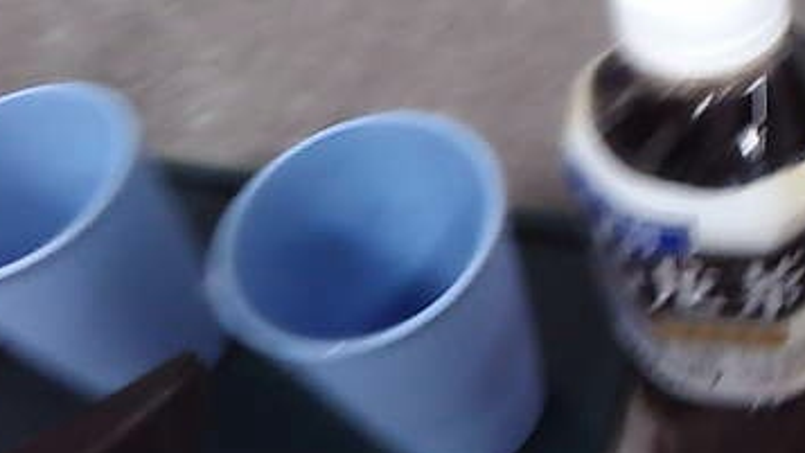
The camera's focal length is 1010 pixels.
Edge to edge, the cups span 11.0 cm.
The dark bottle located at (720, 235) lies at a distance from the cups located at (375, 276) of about 17.9 cm.
